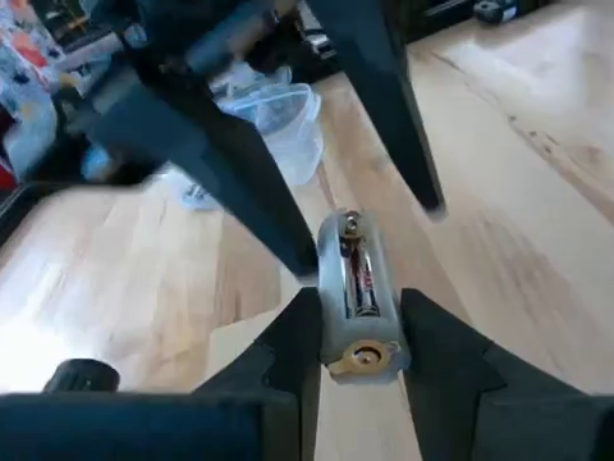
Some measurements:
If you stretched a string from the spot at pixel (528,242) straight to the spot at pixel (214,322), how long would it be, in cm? 18
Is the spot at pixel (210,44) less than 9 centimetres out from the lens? No
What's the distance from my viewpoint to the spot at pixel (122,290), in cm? 31
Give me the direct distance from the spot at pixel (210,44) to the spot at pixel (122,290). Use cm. 23
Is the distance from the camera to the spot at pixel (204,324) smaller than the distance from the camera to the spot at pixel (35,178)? No
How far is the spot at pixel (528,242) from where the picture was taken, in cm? 20
